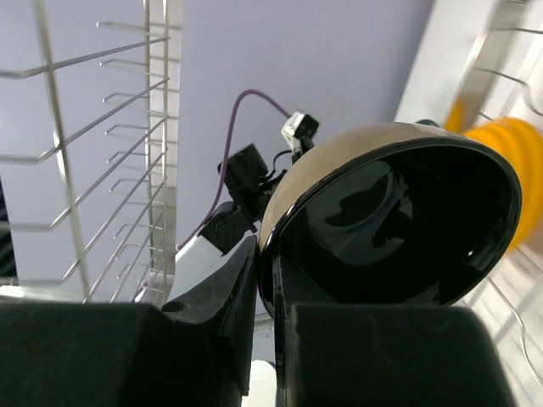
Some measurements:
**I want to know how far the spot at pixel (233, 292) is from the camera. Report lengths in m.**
About 0.084 metres.

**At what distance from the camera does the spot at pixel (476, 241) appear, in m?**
Looks like 0.163 metres.

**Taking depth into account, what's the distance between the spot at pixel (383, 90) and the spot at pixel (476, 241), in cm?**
59.7 centimetres or so.

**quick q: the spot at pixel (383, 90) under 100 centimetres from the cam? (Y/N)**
Y

